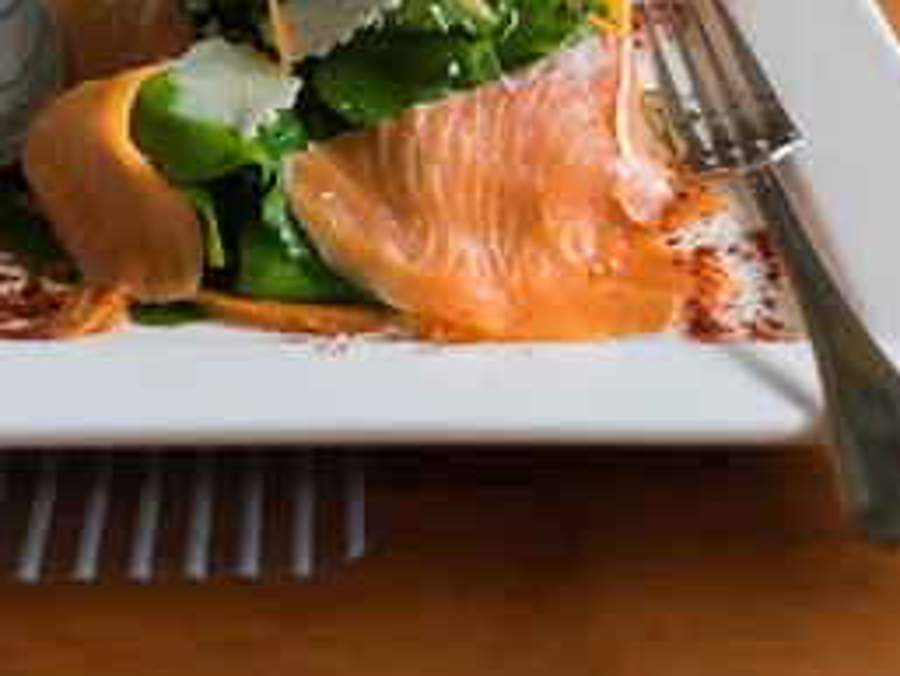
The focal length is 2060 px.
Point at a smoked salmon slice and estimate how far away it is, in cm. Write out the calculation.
Pixel: (506, 208)
Endpoints: (288, 194), (663, 211)
Size in the image = √((663 − 288)² + (211 − 194)²) = 375 px
Physical size ≈ 7.6 cm
Depth = focal length × physical size / size in the image = 2060 × 7.6 / 375 = 41.7 cm
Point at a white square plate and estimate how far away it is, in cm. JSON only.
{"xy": [365, 390], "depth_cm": 36.1}
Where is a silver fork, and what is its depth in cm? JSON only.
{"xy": [852, 366], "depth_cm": 36.4}
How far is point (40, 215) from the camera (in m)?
0.425
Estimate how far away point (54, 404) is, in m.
0.355
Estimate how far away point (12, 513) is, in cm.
36.5
